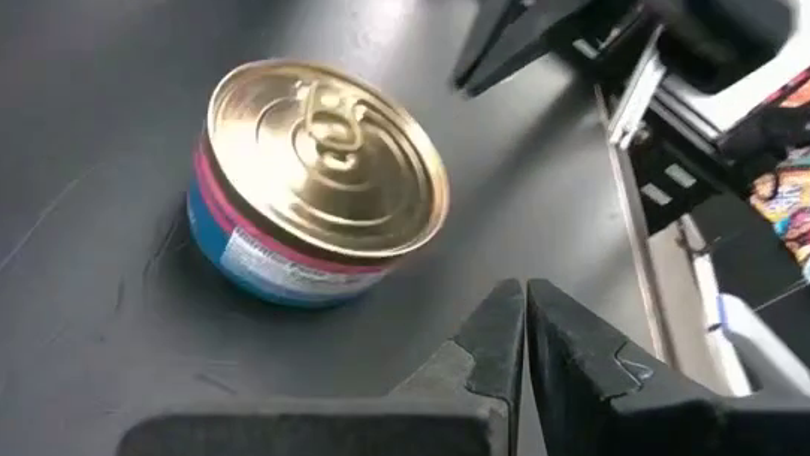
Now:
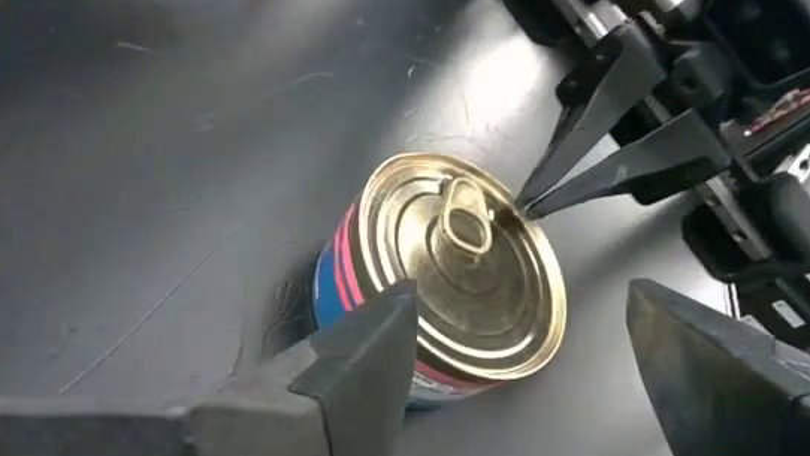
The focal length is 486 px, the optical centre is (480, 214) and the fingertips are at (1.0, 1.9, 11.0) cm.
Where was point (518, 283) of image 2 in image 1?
[396, 172]
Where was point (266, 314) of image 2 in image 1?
[150, 248]
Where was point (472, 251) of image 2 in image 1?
[343, 150]
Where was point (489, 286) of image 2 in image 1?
[367, 179]
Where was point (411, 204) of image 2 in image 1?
[270, 112]
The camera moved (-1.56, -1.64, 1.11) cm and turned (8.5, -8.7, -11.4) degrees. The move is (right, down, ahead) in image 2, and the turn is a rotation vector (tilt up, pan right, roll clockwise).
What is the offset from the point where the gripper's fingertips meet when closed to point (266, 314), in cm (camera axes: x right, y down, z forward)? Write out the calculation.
Same point in image 1: (150, 248)
Lens distortion: small
Corrected for the turn = (150, 248) rotated by (-8.5, 8.7, 11.4) degrees = (238, 261)
Parallax in y = 261 - 314 = -53 px
Pixels from centre = 261 - 214 = 47 px
Depth = (focal length * move down - pixels from centre * move ahead) / parallax = (486 * (-1.64) - 47 * 1.11) / (-53) = (-797.04 - 52.17) / (-53) = -849.21 / (-53) = 16.0 cm
Right of the camera = (x - centre x) * depth / focal length = (266 - 480) * 16.0 / 486 = -7.0 cm
Down from the camera = (y - centre y) * depth / focal length = (314 - 214) * 16.0 / 486 = 3.3 cm
Offset = (right, down, depth) - fingertips = (-7.0, 3.3, 16.0) - (1.0, 1.9, 11.0) = (-8.0, 1.4, 5.0) cm
Between the fingers? no
